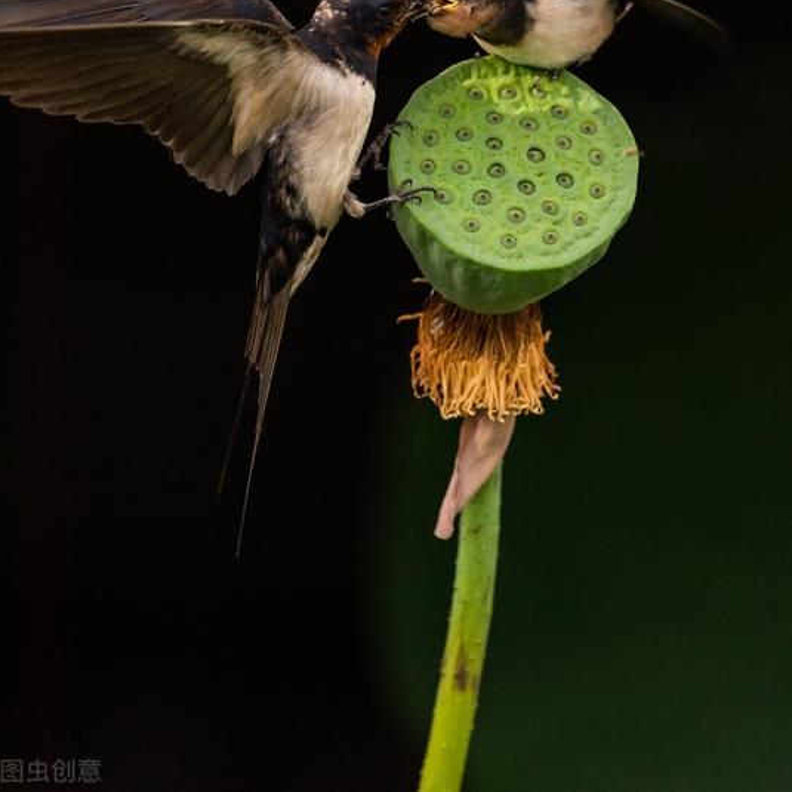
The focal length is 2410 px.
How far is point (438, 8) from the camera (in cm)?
74.2
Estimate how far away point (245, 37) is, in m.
0.700
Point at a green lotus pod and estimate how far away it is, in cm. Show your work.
Pixel: (511, 181)
Endpoints: (467, 308), (546, 74)
Size in the image = √((546 − 467)² + (308 − 74)²) = 247 px
Real size ≈ 7.4 cm
Depth = focal length × real size / size in the image = 2410 × 7.4 / 247 = 72.2 cm
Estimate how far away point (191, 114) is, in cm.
71.9
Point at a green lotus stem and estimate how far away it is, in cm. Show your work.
Pixel: (464, 643)
Endpoints: (440, 791), (499, 465)
Size in the image = √((499 − 440)² + (791 − 465)²) = 331 px
Real size ≈ 10.0 cm
Depth = focal length × real size / size in the image = 2410 × 10.0 / 331 = 72.8 cm
